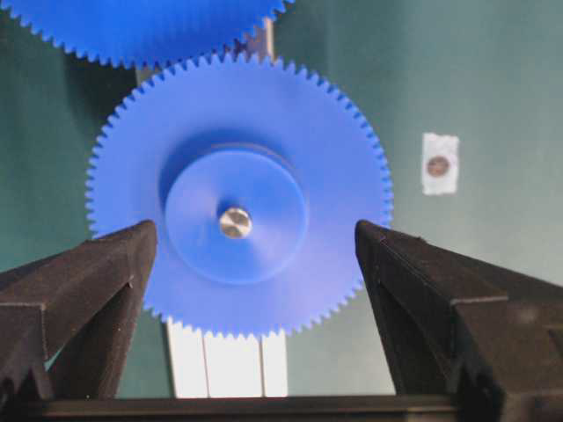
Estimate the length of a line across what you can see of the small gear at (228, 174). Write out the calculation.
Actual span ≈ 12.3 cm
Edges: (158, 74), (328, 316)
Span in the image = √((328 - 158)² + (316 - 74)²) = 296 px
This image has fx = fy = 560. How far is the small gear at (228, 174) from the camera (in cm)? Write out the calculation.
Depth = focal length · actual span / span in the image = 560 · 12.3 / 296 = 23.3 cm
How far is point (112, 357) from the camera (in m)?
0.132
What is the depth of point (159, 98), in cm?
21.1
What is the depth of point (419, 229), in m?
0.308
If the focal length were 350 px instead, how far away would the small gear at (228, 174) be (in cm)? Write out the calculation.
Depth = focal length · actual span / span in the image = 350 · 12.3 / 296 = 14.5 cm
